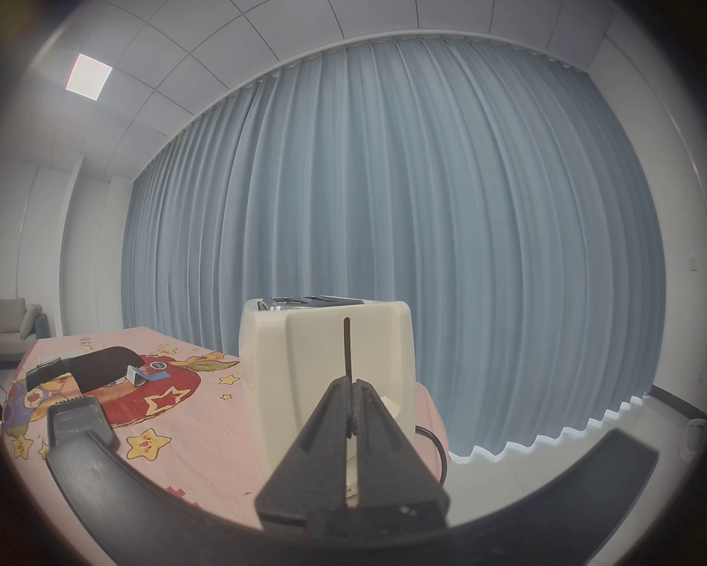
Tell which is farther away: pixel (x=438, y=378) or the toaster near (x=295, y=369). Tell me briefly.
Pixel (x=438, y=378) is the farther one.
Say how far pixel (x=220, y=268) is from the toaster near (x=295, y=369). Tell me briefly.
I'd say 47.6 inches.
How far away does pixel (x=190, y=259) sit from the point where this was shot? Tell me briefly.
The camera is 45.9 inches from pixel (x=190, y=259).
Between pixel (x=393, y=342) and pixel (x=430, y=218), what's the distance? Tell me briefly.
Just about 29.6 inches.
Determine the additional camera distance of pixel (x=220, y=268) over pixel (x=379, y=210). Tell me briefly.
About 8.7 inches further away.
